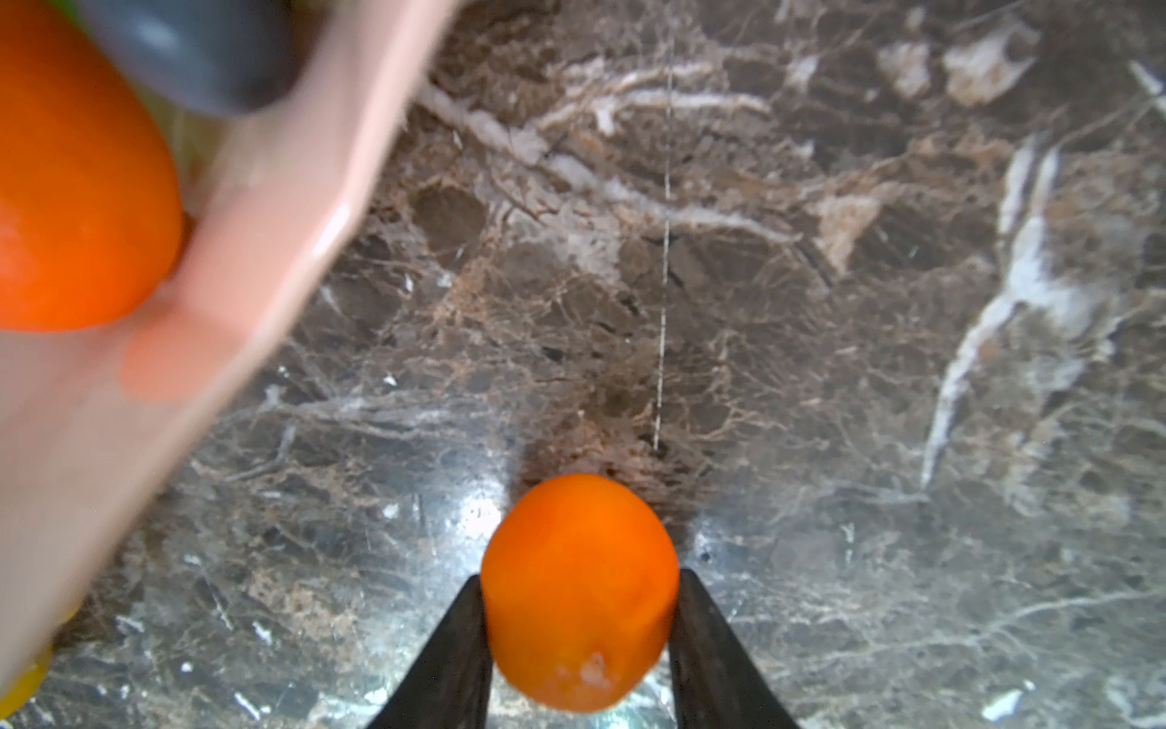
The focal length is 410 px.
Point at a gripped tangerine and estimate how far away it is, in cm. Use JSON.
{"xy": [580, 565], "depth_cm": 8.0}
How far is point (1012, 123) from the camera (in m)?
0.08
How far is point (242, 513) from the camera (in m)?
0.11
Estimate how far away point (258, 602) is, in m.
0.12
